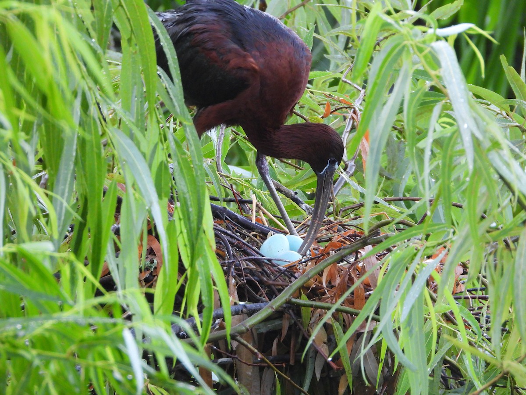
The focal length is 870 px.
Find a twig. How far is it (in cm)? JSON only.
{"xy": [294, 287], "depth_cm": 114.2}
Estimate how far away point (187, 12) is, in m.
1.687
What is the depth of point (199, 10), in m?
1.673
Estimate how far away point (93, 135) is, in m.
0.956
